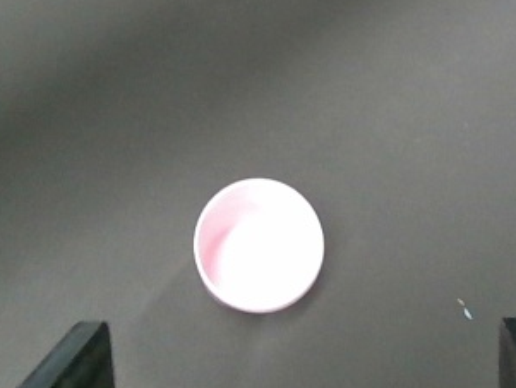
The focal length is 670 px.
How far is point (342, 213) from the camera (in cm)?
49.2
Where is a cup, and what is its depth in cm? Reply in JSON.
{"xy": [259, 246], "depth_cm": 45.9}
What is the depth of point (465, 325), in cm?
48.7
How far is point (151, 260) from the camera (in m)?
0.441
